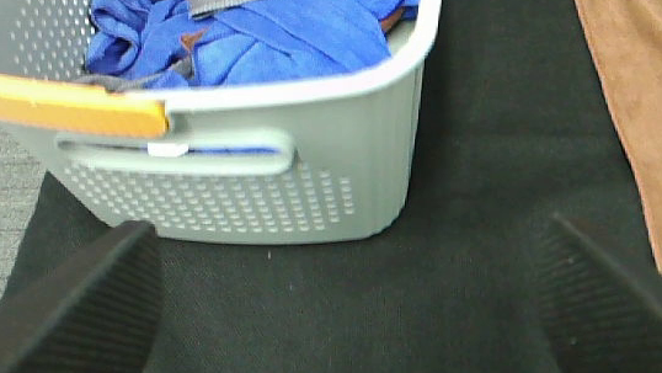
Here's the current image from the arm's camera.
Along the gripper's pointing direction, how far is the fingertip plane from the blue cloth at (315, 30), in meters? 0.337 m
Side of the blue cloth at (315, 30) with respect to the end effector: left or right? left
